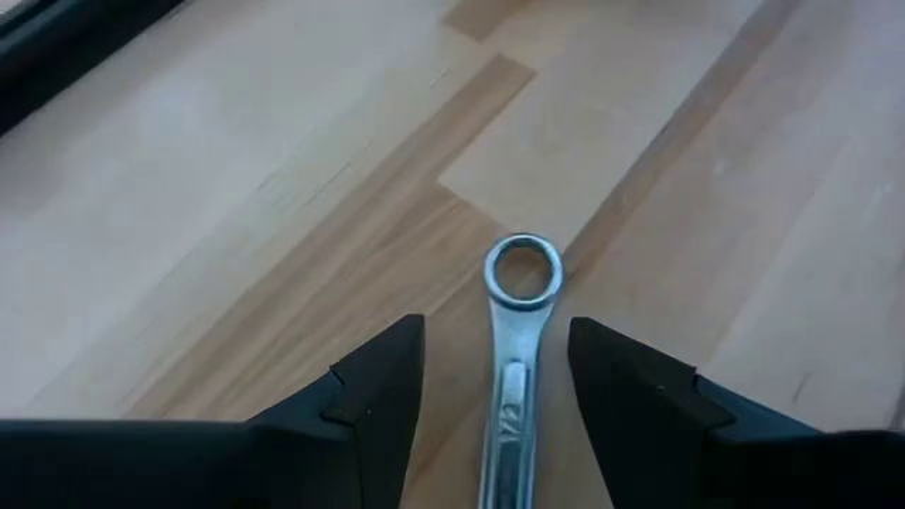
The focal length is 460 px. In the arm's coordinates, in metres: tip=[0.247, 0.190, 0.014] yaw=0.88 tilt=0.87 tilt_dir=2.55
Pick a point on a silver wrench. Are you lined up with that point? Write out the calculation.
Silver wrench: pixel (522, 269)
Where the gripper would land, going straight down: (499, 344)
Gap right in the picture ≈ 0.007 m
Gap up in the picture ≈ 0.020 m
Picture right, in the arm's axes = (cos(yaw), sin(yaw)) = (cos(0.88), sin(0.88)) = (0.637, 0.771)
Picture up, in the arm's axes = (-sin(yaw), cos(yaw)) = (-0.771, 0.637)
Move = gap right × picture right + gap up × picture up = 0.007 × (0.637, 0.771) + 0.020 × (-0.771, 0.637) = (-0.011, 0.018) m
Target = tip + move = (0.247, 0.190) + (-0.011, 0.018) = (0.236, 0.208) m
Length of the move = √((-0.011)² + 0.018²) = 0.021 m
Lined up (within 0.02 m)? 0.021 ≥ 0.02, so no
